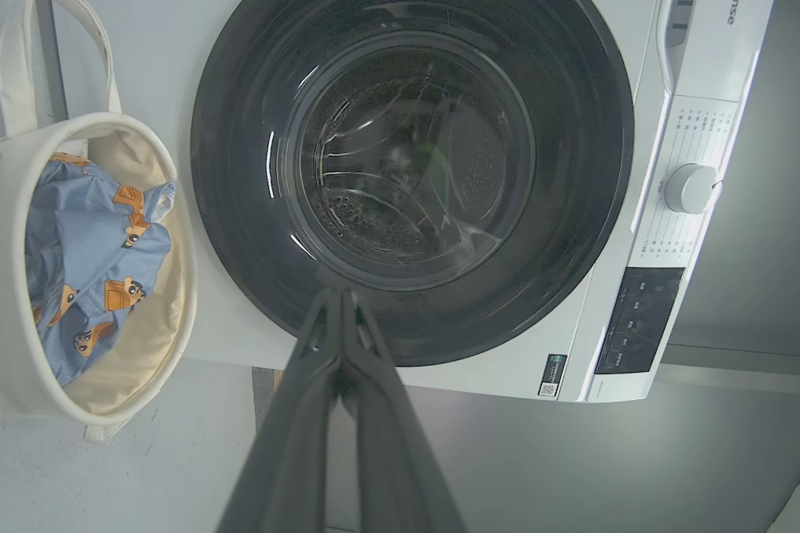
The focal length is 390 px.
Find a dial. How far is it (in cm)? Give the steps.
Position in the image: (694, 183)
Edges: (666, 184), (718, 193)
Apparent span = sqrt((718 - 666)^2 + (193 - 184)^2) = 53 px
Real span ≈ 6.4 cm
Depth = focal length * real span / apparent span = 390 * 6.4 / 53 = 47.1 cm
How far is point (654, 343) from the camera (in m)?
0.511
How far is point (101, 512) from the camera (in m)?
0.690
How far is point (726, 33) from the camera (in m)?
0.394
